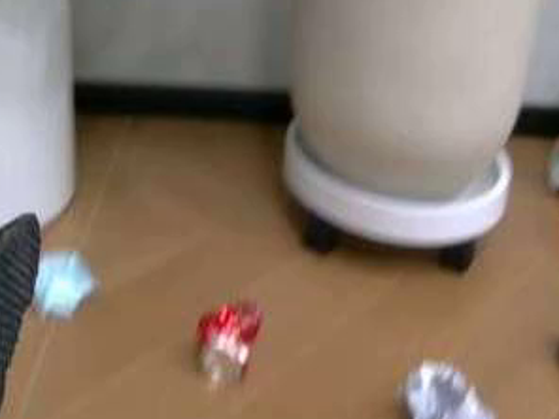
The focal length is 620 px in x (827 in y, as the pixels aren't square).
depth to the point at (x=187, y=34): 1.38 m
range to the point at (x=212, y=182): 1.19 m
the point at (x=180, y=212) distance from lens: 1.10 m
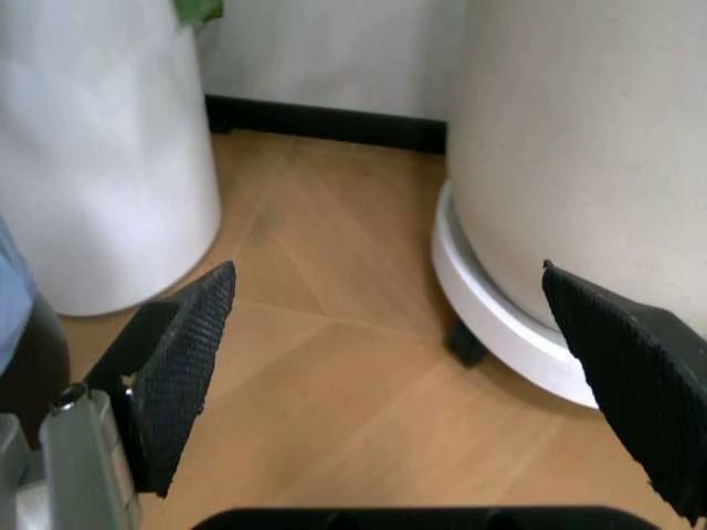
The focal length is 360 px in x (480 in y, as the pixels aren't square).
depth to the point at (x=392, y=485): 0.42 m
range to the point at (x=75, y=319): 0.55 m
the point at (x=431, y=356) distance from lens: 0.52 m
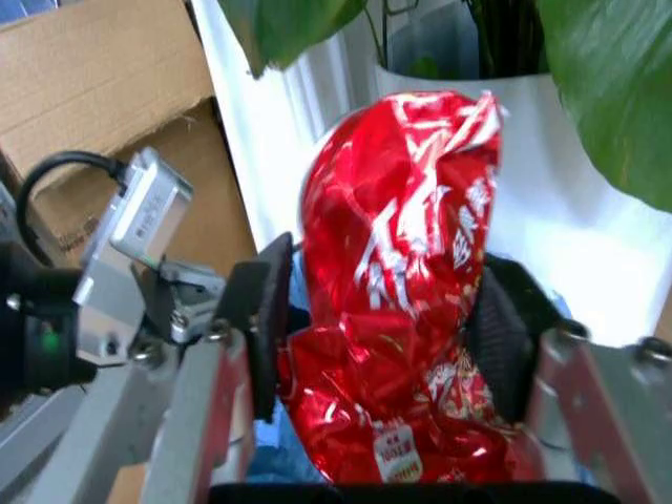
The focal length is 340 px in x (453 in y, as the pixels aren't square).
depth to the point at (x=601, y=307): 0.36 m
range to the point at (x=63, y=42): 0.51 m
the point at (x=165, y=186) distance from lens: 0.22 m
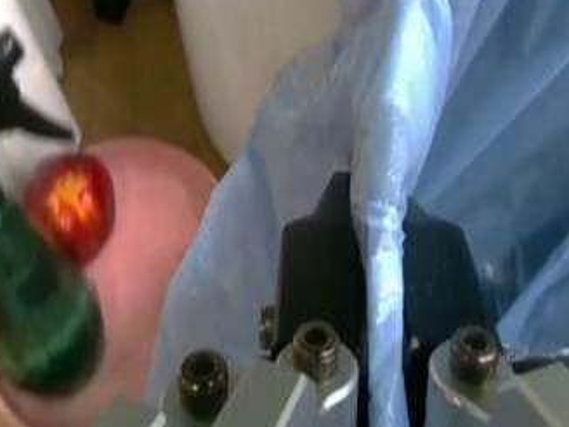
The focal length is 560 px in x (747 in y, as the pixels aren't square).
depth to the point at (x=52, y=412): 0.44 m
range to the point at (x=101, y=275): 0.49 m
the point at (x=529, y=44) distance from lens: 0.19 m
